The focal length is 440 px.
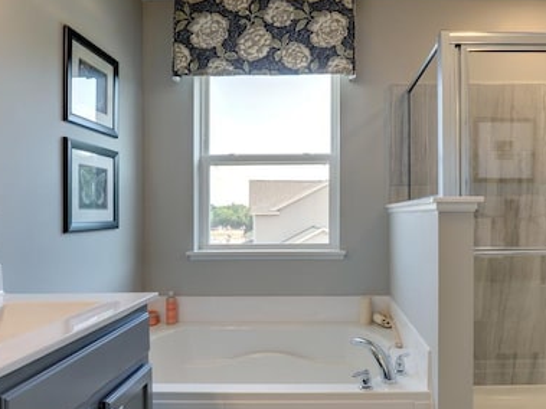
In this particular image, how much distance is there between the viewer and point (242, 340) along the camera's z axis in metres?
2.55

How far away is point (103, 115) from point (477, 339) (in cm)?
221

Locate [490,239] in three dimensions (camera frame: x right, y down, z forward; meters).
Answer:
(1.10, 0.18, 2.10)

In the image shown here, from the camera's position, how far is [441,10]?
2572 millimetres

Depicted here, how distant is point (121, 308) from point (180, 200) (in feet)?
4.75

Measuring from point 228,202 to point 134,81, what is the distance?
86cm

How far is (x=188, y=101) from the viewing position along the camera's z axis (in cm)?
275

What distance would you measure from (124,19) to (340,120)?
51.0 inches

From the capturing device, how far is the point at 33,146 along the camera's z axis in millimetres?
1793

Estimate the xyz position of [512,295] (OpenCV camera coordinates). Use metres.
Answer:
(1.26, 0.48, 2.17)

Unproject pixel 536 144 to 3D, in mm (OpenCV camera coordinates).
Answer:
(1369, -312, 2151)

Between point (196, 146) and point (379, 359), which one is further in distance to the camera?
point (196, 146)

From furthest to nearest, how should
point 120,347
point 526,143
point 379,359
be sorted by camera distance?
point 526,143, point 379,359, point 120,347

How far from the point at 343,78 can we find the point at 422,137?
25.3 inches

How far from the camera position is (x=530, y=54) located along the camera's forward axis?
1930 mm

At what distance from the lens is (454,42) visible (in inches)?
71.2

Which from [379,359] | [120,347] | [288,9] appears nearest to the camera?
[120,347]

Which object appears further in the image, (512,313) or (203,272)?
(203,272)

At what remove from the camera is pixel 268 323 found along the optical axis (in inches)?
103

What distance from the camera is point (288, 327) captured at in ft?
8.31

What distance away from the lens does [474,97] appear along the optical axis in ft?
6.53

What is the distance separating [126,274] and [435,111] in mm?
1835
